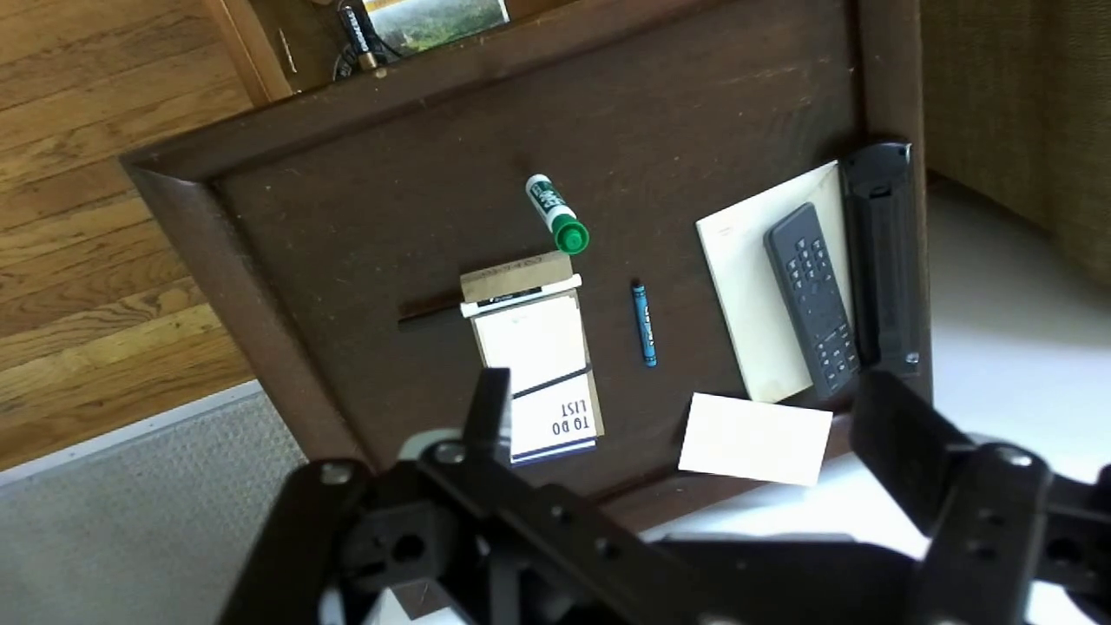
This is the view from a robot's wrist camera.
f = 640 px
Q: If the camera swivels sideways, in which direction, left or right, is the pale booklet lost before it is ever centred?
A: left
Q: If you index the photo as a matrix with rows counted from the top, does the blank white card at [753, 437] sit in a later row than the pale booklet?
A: yes
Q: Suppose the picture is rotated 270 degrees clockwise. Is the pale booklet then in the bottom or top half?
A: top
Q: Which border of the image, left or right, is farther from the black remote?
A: left
